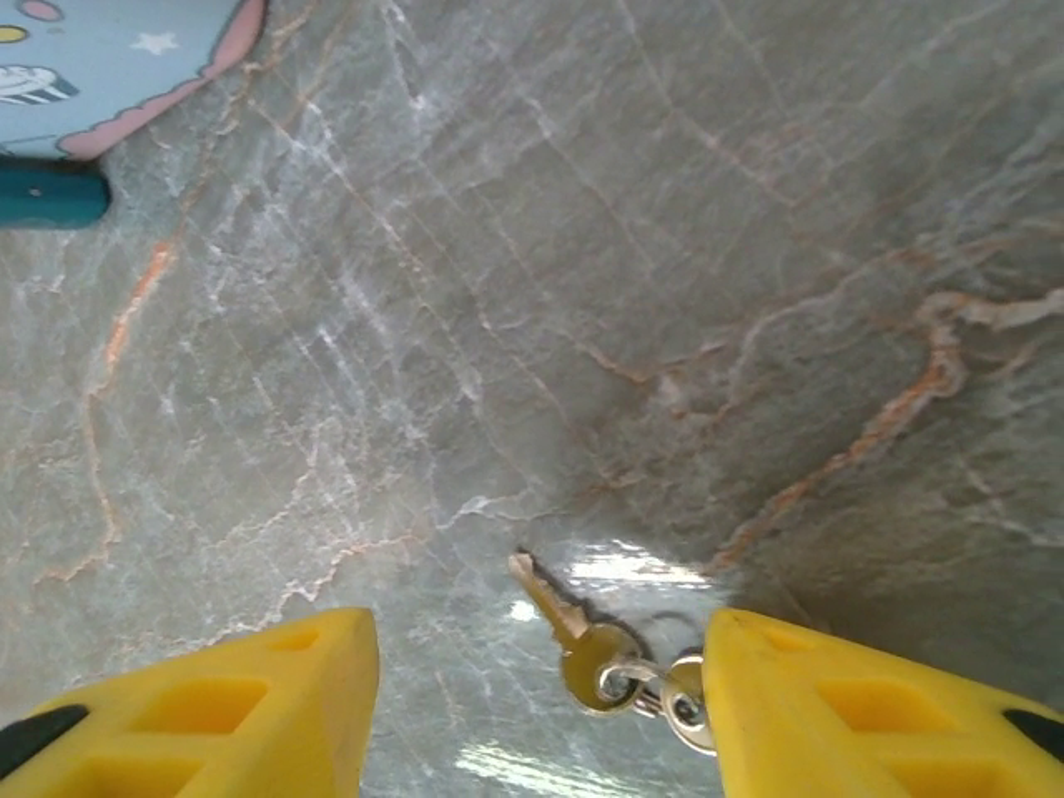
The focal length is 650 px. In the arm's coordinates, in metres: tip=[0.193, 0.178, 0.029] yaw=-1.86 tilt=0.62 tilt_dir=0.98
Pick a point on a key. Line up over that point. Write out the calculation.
Key: at (557, 612)
Going straight down, the gripper lands at: (597, 586)
Offset right in the image ≈ -0.008 m
Offset up in the image ≈ -0.009 m
Image right, in the arm's axes = (cos(yaw), sin(yaw)) = (cos(-1.86), sin(-1.86)) = (-0.285, -0.958)
Image up, in the arm's axes = (-sin(yaw), cos(yaw)) = (0.958, -0.285)
Move = offset right * image right + offset up * image up = -0.008 * (-0.285, -0.958) + (-0.009) * (0.958, -0.285) = (-0.006, 0.010) m
Goal = tip + move = (0.193, 0.178) + (-0.006, 0.010) = (0.187, 0.188) m
Length of the move = sqrt((-0.006)^2 + 0.010^2) = 0.012 m
Lined up already (within 0.02 m)? 0.012 < 0.02, so yes
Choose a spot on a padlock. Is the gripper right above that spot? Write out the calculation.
Padlock: at (50, 192)
Going straight down, the gripper lands at: (597, 586)
Offset right in the image ≈ -0.133 m
Offset up in the image ≈ 0.064 m
Image right, in the arm's axes = (cos(yaw), sin(yaw)) = (cos(-1.86), sin(-1.86)) = (-0.285, -0.958)
Image up, in the arm's axes = (-sin(yaw), cos(yaw)) = (0.958, -0.285)
Move = offset right * image right + offset up * image up = -0.133 * (-0.285, -0.958) + 0.064 * (0.958, -0.285) = (0.099, 0.109) m
Goal = tip + move = (0.193, 0.178) + (0.099, 0.109) = (0.292, 0.287) m
Length of the move = sqrt(0.099^2 + 0.109^2) = 0.147 m
Lined up (within 0.02 m)? 0.147 >= 0.02, so no
